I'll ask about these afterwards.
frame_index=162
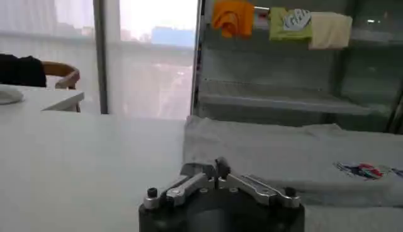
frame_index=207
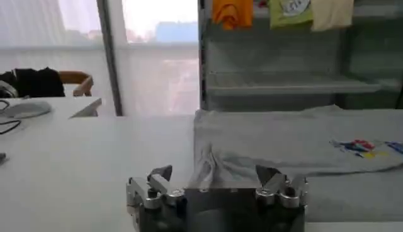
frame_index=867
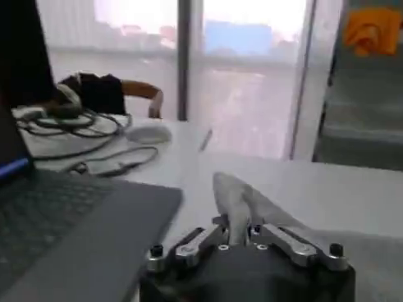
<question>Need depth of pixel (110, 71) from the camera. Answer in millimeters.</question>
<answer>about 1827 millimetres</answer>
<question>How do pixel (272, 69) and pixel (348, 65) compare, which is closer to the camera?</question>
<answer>pixel (348, 65)</answer>
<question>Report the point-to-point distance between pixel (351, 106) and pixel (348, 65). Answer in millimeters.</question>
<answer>about 207 millimetres</answer>
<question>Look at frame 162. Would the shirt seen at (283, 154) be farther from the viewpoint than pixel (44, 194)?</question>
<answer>yes</answer>
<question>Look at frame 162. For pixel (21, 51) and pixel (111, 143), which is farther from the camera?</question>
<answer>pixel (21, 51)</answer>
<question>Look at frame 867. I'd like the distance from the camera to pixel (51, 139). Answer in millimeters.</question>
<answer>about 621 millimetres</answer>
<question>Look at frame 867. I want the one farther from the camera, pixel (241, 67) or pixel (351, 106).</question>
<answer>pixel (241, 67)</answer>
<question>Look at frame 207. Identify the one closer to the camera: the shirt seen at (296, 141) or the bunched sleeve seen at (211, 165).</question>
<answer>the bunched sleeve</answer>
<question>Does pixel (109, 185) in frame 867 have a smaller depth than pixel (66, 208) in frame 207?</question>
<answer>no</answer>
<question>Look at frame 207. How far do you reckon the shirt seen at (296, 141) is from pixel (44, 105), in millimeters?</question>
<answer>about 644 millimetres</answer>
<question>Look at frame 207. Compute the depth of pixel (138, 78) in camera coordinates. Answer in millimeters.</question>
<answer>about 1642 millimetres</answer>
